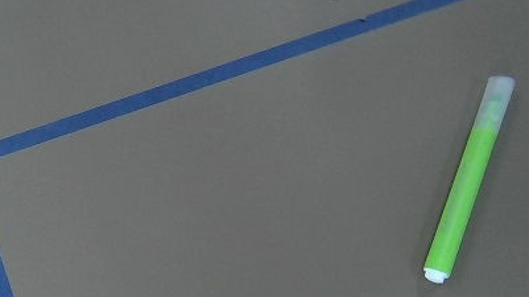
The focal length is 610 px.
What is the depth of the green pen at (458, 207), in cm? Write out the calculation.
Actual size ≈ 13.5 cm
Edge pixels: (433, 283), (503, 76)
Size in pixels = √((503 − 433)² + (283 − 76)²) = 219 px
Depth = focal length × actual size ÷ size in pixels = 610 × 13.5 ÷ 219 = 37.6 cm
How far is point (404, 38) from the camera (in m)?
0.390
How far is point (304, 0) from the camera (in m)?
0.389
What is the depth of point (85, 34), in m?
0.385
